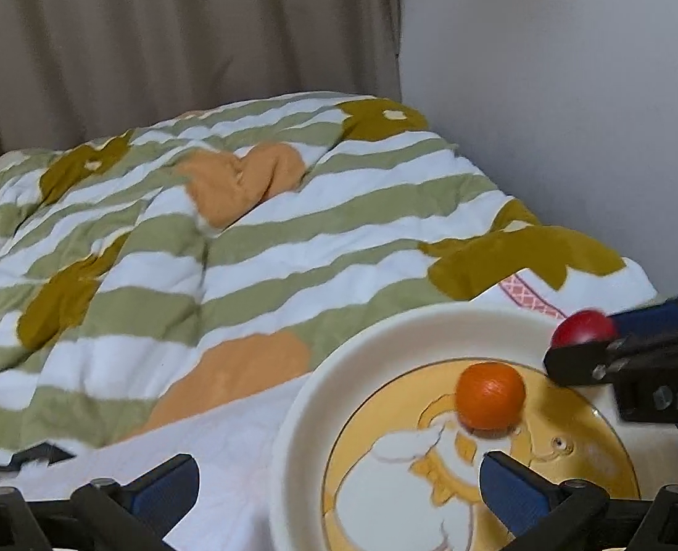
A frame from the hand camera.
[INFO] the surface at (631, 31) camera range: 52cm.
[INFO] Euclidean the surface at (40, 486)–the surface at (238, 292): 39cm.
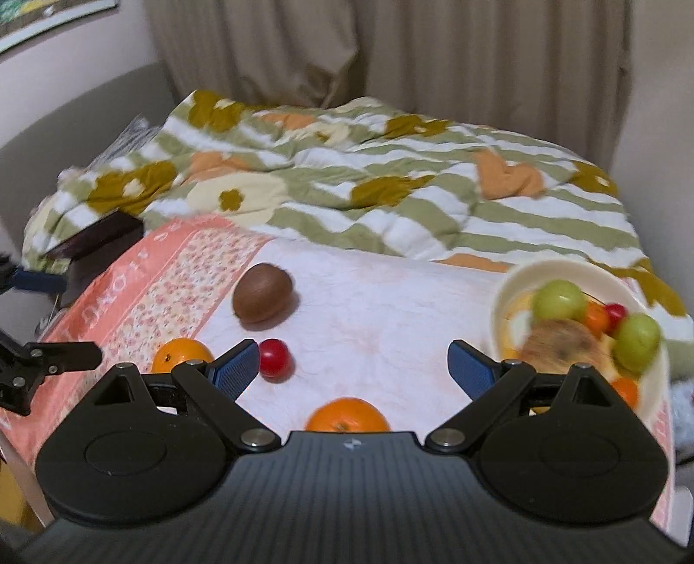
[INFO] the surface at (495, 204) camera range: 74cm.
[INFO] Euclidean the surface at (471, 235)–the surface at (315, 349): 50cm.
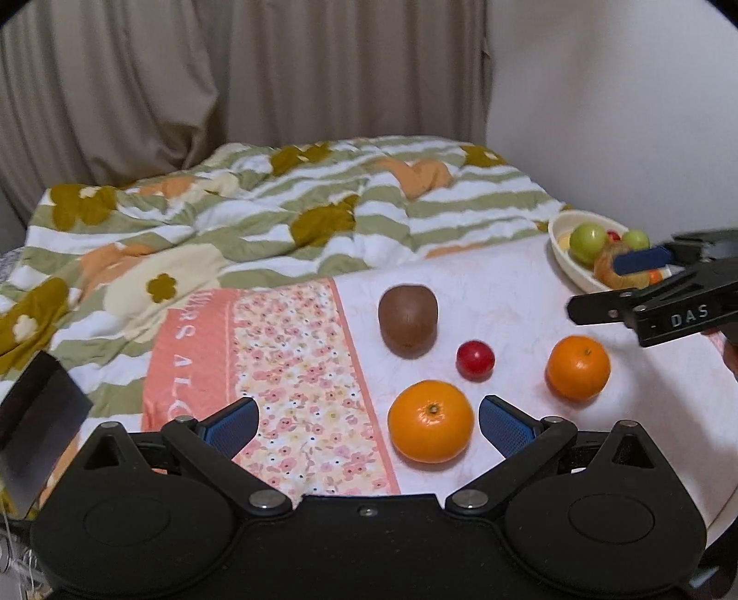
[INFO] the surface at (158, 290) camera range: 60cm.
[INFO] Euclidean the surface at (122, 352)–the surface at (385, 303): 55cm.
